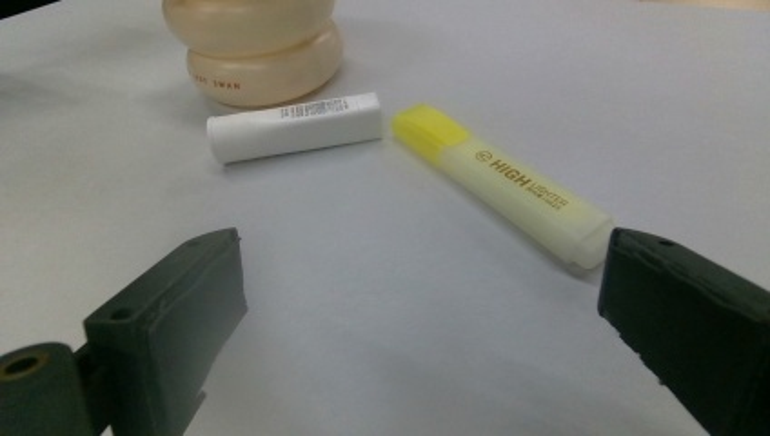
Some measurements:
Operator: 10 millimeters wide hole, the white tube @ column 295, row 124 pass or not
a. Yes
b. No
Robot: b
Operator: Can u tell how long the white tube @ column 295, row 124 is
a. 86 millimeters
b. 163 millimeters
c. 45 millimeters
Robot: a
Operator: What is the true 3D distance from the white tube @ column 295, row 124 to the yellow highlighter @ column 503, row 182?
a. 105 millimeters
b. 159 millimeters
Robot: a
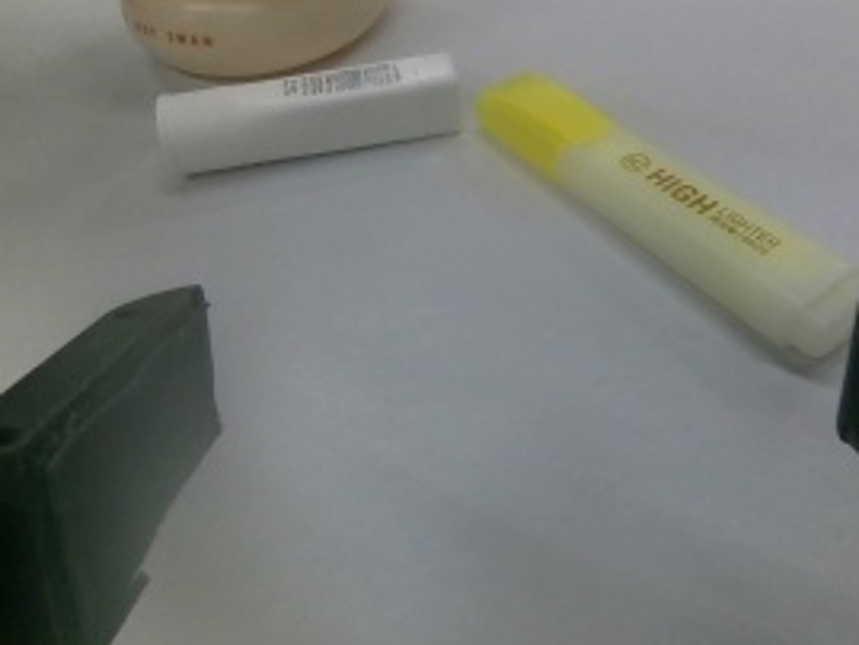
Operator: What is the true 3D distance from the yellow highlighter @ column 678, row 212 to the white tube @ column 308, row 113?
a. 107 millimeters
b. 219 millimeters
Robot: a
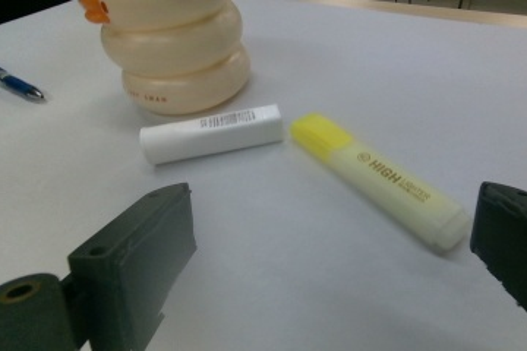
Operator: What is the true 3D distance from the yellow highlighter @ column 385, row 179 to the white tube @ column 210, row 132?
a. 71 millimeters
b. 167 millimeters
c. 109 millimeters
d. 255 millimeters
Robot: c
